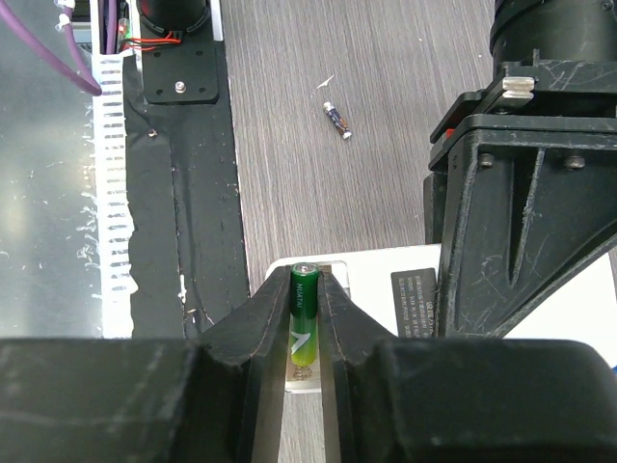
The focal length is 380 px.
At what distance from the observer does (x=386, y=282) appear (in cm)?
14.5

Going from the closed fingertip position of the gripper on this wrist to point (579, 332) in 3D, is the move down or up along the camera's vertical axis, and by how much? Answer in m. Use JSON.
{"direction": "down", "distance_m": 0.019}

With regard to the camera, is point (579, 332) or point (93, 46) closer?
point (579, 332)

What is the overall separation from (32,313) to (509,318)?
0.361 m

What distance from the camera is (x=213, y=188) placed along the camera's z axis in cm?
35.9

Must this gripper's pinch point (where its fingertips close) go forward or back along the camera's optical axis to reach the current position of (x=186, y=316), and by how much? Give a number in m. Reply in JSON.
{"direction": "forward", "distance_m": 0.187}

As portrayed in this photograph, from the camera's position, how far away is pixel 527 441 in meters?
0.029

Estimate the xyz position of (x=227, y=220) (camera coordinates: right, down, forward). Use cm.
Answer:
(-7.8, -1.0, 35.6)

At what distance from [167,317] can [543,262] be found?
29.7 centimetres

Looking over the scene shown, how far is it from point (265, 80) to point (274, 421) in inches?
14.13

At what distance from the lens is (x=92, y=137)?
349 mm

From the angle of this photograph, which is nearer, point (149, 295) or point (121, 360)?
point (121, 360)

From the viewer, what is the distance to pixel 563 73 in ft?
0.379

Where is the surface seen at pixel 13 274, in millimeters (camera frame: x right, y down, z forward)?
(-255, 37, 321)

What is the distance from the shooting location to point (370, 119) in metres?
0.395

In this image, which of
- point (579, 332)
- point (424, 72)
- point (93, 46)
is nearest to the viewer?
point (579, 332)

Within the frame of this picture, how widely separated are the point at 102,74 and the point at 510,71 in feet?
1.227

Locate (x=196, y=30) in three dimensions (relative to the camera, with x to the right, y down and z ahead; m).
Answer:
(-0.113, -0.200, 0.373)

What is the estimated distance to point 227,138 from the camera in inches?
14.54

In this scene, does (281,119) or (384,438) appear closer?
(384,438)

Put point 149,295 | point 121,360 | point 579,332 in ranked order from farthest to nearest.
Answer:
point 149,295, point 579,332, point 121,360

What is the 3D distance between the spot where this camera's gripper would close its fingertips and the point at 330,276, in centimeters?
2.0

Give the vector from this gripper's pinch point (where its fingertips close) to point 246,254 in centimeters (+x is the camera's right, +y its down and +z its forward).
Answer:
(-5.7, 0.4, 20.5)

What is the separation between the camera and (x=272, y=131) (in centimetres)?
37.7

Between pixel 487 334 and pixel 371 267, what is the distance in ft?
0.155

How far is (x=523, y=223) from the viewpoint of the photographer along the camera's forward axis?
0.127 meters

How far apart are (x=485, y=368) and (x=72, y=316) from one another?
1.211 feet
